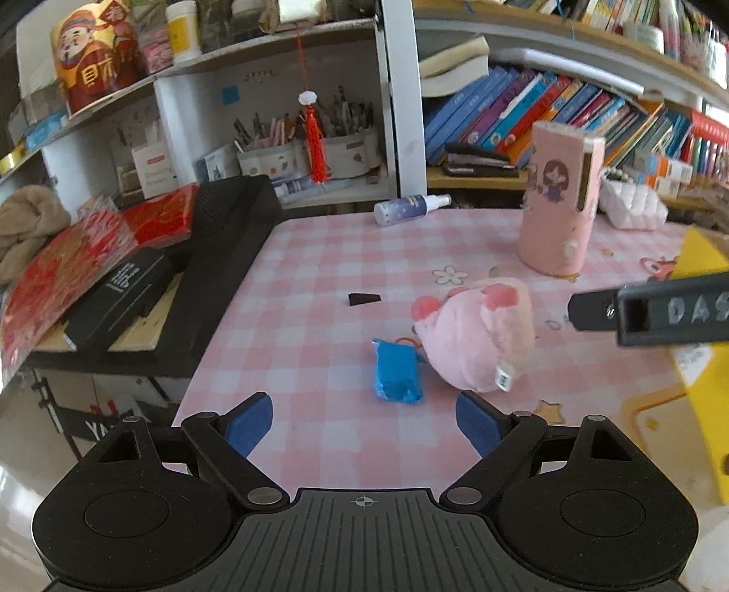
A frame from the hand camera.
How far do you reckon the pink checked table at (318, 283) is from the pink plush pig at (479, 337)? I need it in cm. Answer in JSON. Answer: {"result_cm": 22.1}
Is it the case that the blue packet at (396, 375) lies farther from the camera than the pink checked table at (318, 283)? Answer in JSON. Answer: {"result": false}
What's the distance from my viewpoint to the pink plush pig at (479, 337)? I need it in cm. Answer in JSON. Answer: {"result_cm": 20.4}
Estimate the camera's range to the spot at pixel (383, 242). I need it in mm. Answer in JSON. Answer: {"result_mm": 435}
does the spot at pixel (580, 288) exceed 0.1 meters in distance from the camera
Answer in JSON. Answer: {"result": true}
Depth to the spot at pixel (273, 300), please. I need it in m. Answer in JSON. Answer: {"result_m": 0.363}
